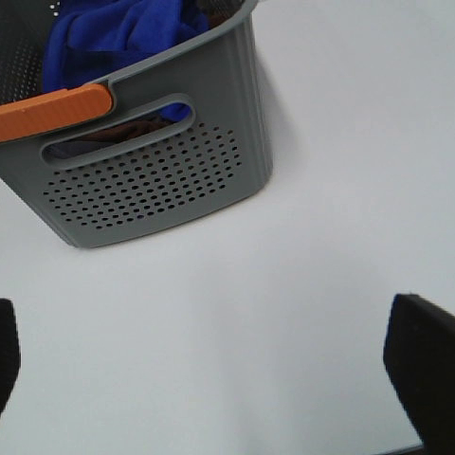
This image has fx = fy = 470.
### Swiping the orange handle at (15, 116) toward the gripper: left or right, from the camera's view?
Right.

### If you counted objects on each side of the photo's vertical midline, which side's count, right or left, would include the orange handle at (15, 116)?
Left.

